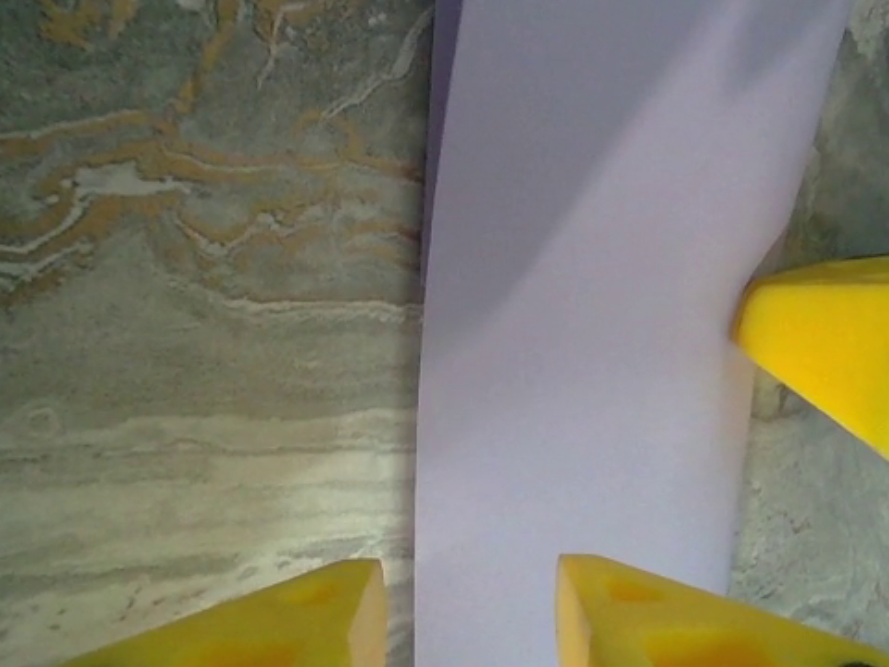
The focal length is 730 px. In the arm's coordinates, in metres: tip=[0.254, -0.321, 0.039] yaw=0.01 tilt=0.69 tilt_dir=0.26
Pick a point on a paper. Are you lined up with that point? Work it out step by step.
Paper: at (651, 32)
Spot straight below the gripper: (368, 517)
Gap right in the picture ≈ 0.057 m
Gap up in the picture ≈ 0.071 m
Picture right, in the arm's axes = (cos(yaw), sin(yaw)) = (cos(0.01), sin(0.01)) = (1.000, 0.010)
Picture up, in the arm's axes = (-sin(yaw), cos(yaw)) = (-0.010, 1.000)
Move = gap right · picture right + gap up · picture up = 0.057 · (1.000, 0.010) + 0.071 · (-0.010, 1.000) = (0.056, 0.072) m
New position = tip + move = (0.254, -0.321) + (0.056, 0.072) = (0.310, -0.249) m
Length of the move = √(0.056² + 0.072²) = 0.091 m
Lined up (within 0.02 m)? 0.091 ≥ 0.02, so no
